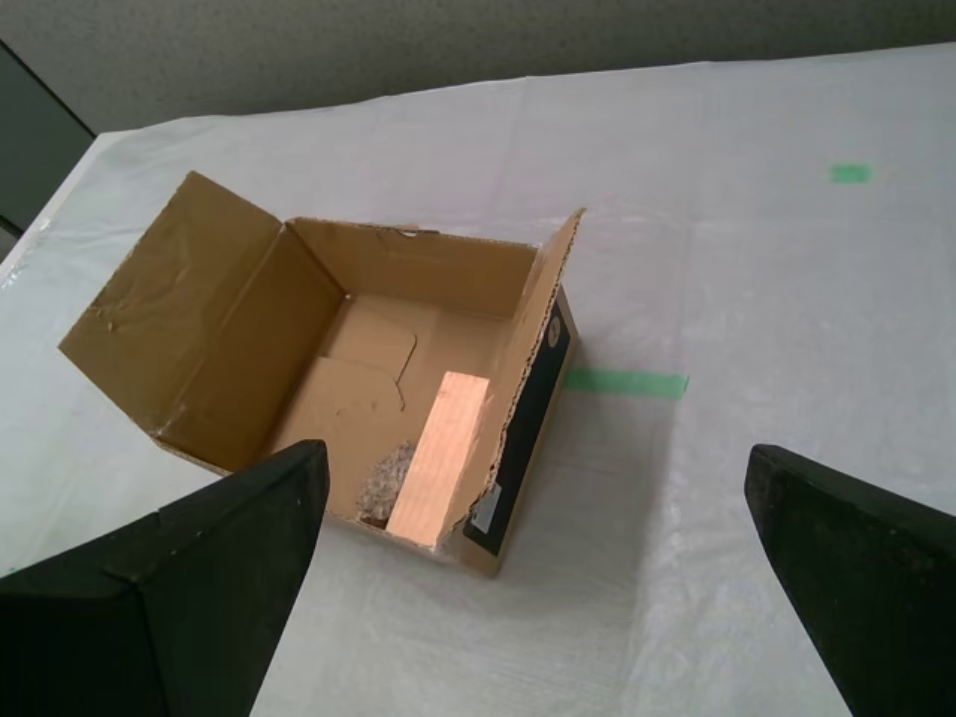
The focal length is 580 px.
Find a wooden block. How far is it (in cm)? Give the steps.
Location: (439, 456)
Opposite edges: (409, 540), (467, 375)
Size in the image = sqrt((467 - 409)^2 + (540 - 375)^2) = 175 px
Actual size: about 11.9 cm
Depth = focal length * actual size / size in the image = 580 * 11.9 / 175 = 39.4 cm
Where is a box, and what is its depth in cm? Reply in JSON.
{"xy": [247, 335], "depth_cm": 45.6}
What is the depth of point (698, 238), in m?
0.481
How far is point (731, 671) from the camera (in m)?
0.327
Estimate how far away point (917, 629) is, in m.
0.070
